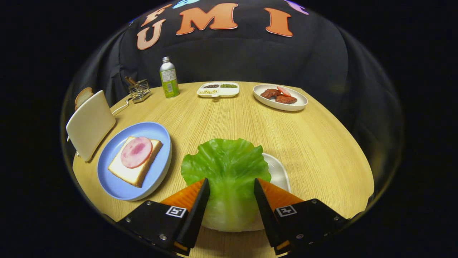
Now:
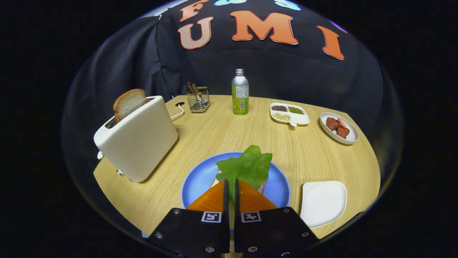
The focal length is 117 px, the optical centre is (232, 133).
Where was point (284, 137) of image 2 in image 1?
[202, 108]
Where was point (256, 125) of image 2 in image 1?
[179, 103]
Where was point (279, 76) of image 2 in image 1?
[218, 59]
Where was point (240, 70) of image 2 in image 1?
[166, 58]
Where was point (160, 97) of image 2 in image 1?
[103, 90]
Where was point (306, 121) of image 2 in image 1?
[234, 92]
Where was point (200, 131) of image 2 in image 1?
[133, 116]
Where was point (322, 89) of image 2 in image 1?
[267, 65]
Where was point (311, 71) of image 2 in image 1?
[252, 49]
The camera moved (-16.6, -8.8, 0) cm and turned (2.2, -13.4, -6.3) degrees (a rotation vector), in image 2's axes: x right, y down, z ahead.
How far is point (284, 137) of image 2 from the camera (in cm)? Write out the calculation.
Match in image 1: (202, 108)
Lens distortion: too large to triangulate
Depth: about 34.8 cm
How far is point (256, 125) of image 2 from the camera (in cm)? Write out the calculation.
Match in image 1: (179, 103)
Lens distortion: too large to triangulate
Depth: about 40.8 cm
